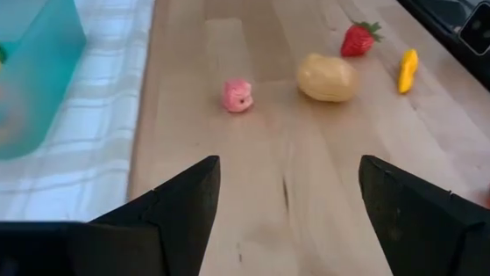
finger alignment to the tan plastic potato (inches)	right by 1.9, up by 0.3
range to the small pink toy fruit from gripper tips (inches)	5.6
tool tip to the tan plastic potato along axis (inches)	5.7
